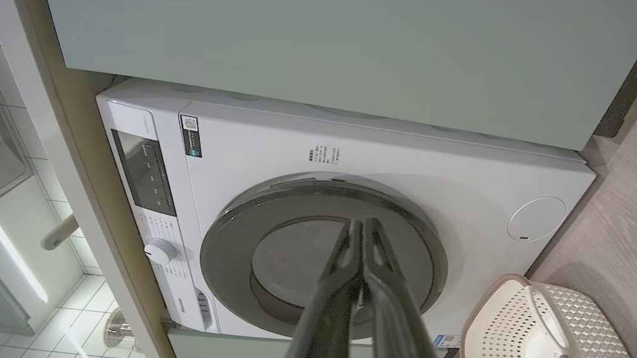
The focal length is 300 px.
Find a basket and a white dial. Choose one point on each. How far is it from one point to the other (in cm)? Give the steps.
Basket: pixel (542, 352), depth: about 61.6 cm
White dial: pixel (159, 249), depth: about 58.5 cm
Gap across the image: about 80.8 cm
Depth gap = 61.6 - 58.5 = 3.1 cm
Distance = sqrt(gap across the image^2 + depth gap^2) = sqrt(80.8^2 + 3.1^2) = 80.9 cm
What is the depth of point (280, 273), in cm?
64.5
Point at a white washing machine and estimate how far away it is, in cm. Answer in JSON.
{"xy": [252, 169], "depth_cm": 48.1}
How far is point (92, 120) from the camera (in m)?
0.463
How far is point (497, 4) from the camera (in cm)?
37.2
